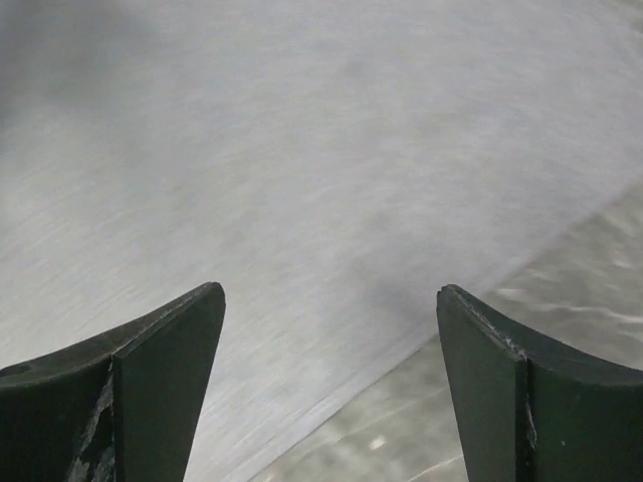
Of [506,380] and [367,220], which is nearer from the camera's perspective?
[506,380]

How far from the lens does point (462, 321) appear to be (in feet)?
0.374

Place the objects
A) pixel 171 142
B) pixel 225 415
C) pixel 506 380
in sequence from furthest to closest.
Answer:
1. pixel 171 142
2. pixel 225 415
3. pixel 506 380

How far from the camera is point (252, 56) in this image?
0.292 metres

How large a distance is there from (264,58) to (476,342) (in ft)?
0.821

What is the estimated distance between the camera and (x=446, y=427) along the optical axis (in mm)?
257

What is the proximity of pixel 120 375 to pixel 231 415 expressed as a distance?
191 millimetres

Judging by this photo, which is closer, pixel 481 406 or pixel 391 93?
pixel 481 406

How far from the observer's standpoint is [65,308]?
0.883 ft

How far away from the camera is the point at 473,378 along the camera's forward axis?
0.346ft

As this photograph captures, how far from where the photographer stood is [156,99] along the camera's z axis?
0.287 meters

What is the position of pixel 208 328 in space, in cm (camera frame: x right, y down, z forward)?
(-3.4, 2.7, 13.6)

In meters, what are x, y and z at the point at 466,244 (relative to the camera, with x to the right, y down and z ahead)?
(0.093, 0.002, 0.273)

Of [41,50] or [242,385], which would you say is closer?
[242,385]

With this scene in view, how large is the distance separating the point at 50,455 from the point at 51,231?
0.247 meters

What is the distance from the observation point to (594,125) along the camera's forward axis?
28.4cm

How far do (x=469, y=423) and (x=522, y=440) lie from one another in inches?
1.41

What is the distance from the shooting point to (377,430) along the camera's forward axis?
0.257 metres

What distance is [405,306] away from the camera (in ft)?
0.876

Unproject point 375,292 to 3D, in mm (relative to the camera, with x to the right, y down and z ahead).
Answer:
(34, 32, 268)

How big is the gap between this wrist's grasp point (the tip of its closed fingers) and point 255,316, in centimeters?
12.8

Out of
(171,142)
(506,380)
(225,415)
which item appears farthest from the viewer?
(171,142)

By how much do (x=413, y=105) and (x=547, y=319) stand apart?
163 millimetres

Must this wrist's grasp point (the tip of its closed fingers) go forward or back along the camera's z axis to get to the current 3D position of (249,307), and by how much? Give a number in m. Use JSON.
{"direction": "forward", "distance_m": 0.118}

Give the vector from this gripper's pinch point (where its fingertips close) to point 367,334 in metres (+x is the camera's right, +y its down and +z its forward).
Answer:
(0.025, 0.039, 0.115)

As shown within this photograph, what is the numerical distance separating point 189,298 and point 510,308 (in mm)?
211

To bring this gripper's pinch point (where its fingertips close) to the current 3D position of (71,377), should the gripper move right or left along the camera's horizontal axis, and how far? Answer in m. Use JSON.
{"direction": "left", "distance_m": 0.045}
